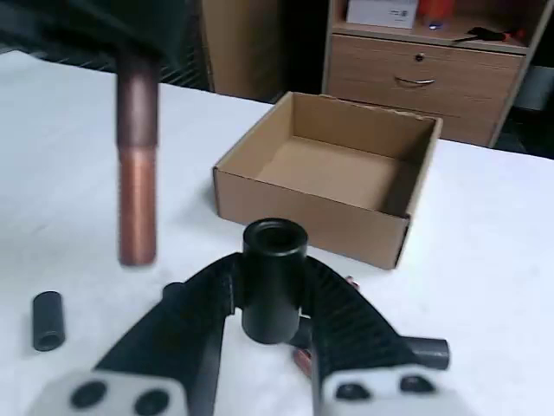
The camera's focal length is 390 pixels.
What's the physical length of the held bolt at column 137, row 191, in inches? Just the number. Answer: 2.1
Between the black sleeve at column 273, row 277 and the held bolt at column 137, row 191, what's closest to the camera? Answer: held bolt
